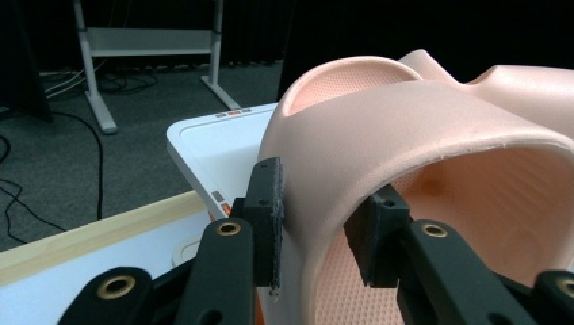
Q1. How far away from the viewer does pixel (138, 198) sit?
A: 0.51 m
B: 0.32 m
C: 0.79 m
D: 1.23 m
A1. D

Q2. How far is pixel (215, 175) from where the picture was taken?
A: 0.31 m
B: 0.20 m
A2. B

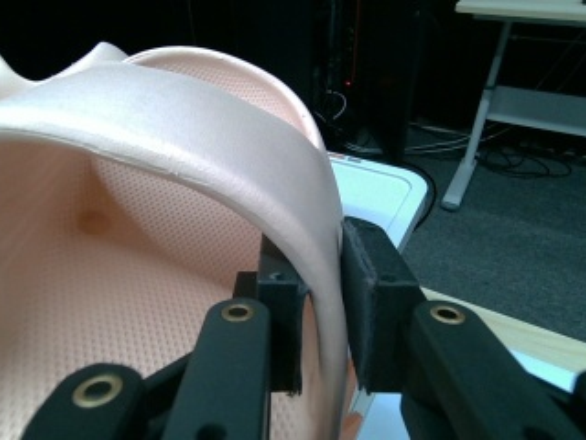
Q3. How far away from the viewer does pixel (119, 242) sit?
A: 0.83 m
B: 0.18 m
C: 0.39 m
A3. B

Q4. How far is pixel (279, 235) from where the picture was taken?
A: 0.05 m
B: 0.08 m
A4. B

